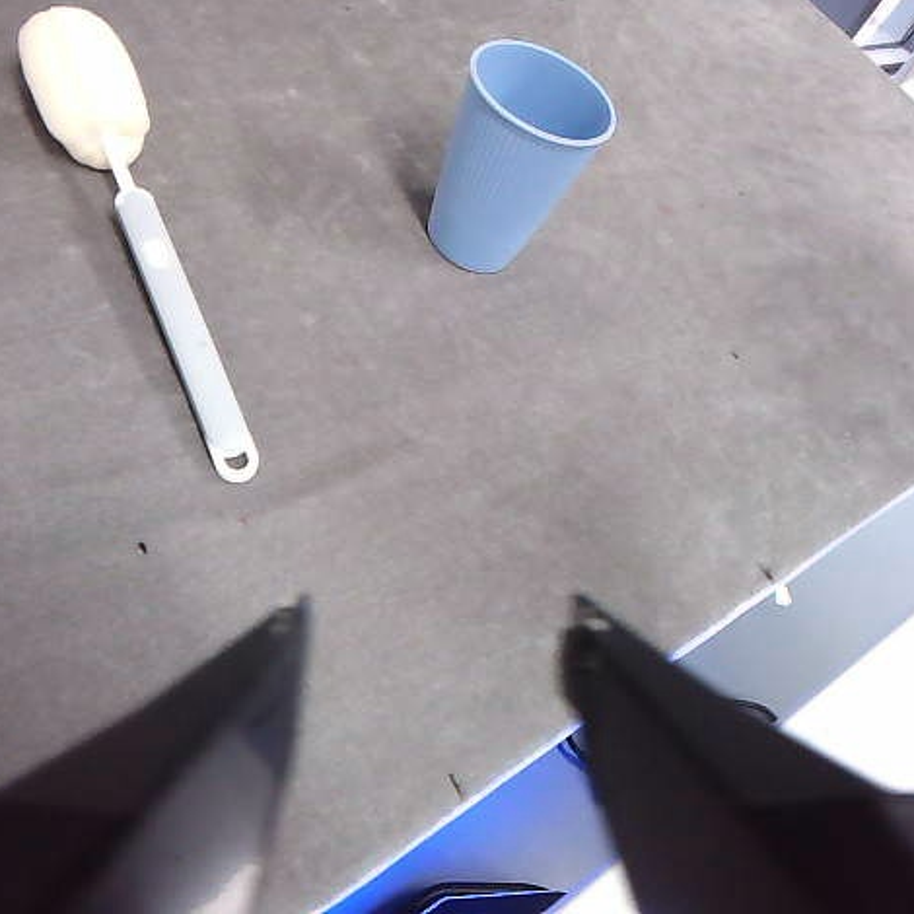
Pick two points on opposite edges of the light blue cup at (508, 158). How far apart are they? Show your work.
True span: about 7.0 cm
Opposite edges: (450, 143), (574, 176)
Span in the image = sqrt((574 - 450)^2 + (176 - 143)^2) = 128 px
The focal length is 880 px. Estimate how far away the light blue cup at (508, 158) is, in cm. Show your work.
Depth = focal length * true span / span in the image = 880 * 7.0 / 128 = 48.1 cm
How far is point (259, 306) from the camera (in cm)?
45.5
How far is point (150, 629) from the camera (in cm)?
34.4
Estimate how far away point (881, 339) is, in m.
0.641
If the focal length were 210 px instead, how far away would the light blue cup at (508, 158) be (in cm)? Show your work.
Depth = focal length * true span / span in the image = 210 * 7.0 / 128 = 11.5 cm
